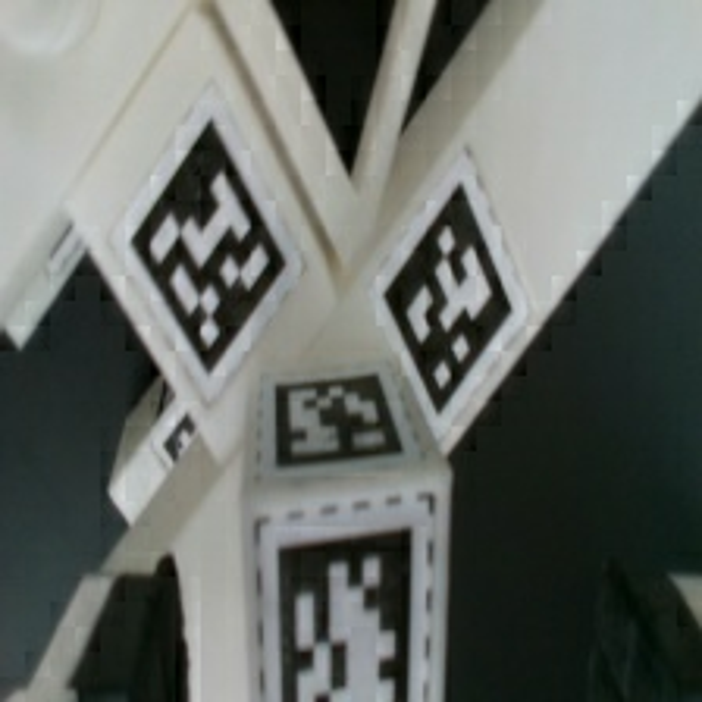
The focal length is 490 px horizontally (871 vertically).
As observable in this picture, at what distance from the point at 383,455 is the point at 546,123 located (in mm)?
53

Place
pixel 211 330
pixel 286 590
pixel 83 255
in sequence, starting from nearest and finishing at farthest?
pixel 286 590, pixel 211 330, pixel 83 255

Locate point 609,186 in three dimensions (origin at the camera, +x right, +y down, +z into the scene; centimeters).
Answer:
(5.3, -1.9, 10.3)

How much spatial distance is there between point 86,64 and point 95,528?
0.153 m

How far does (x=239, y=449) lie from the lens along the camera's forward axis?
10.0cm

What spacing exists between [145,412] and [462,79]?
0.137 meters

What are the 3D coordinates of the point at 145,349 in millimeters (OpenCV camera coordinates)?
(-82, 1, 195)

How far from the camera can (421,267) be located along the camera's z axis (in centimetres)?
10.0

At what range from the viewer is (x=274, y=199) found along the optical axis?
93mm

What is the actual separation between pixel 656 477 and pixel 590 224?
5.92 inches

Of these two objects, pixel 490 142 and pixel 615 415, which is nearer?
pixel 490 142

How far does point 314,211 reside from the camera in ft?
0.333

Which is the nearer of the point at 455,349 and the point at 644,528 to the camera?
the point at 455,349

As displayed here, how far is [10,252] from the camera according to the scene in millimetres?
87

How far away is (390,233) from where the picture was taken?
0.097 meters

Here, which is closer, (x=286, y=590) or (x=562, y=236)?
(x=286, y=590)

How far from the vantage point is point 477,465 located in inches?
8.20

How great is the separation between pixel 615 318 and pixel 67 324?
0.711 ft

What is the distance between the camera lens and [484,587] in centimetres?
21.8

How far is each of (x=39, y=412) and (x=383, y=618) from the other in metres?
0.175

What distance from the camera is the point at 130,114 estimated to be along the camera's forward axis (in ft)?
0.282

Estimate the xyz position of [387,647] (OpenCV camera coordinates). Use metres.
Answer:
(0.005, 0.026, 0.077)

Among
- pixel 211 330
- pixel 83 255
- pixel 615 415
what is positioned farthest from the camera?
pixel 615 415
